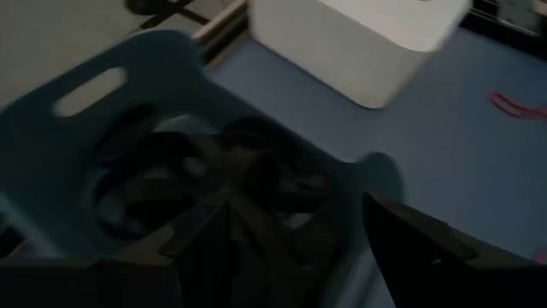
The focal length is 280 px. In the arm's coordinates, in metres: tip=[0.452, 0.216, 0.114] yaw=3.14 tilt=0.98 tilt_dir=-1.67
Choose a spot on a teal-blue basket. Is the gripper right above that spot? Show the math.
Teal-blue basket: at (129, 145)
Where the gripper would land: (278, 253)
Error right in the picture ≈ -0.109 m
Error up in the picture ≈ 0.077 m
Picture right, in the arm's axes = (cos(yaw), sin(yaw)) = (cos(3.14), sin(3.14)) = (-1.000, 0.002)
Picture up, in the arm's axes = (-sin(yaw), cos(yaw)) = (-0.002, -1.000)
Move = error right × picture right + error up × picture up = -0.109 × (-1.000, 0.002) + 0.077 × (-0.002, -1.000) = (0.109, -0.077) m
Target = tip + move = (0.452, 0.216) + (0.109, -0.077) = (0.561, 0.139) m
Distance to move = √(0.109² + (-0.077)²) = 0.133 m
Lined up (within 0.02 m)? 0.133 ≥ 0.02, so no
